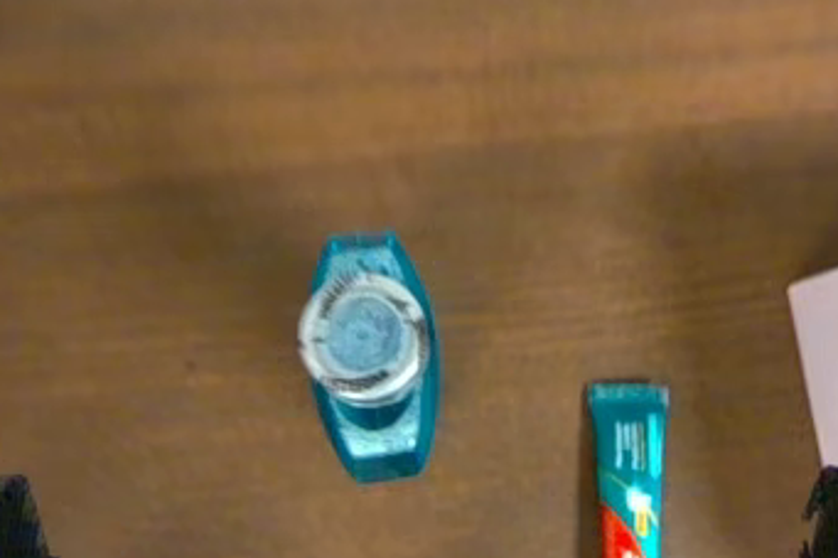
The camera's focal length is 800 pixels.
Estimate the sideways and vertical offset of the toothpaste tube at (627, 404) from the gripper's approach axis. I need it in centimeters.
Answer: To line the gripper up with the toothpaste tube at (627, 404) in its own frame, it should move 8.5 centimeters right and 15.4 centimeters down.
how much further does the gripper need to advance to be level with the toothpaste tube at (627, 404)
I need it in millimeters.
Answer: About 216 millimeters along the axis.
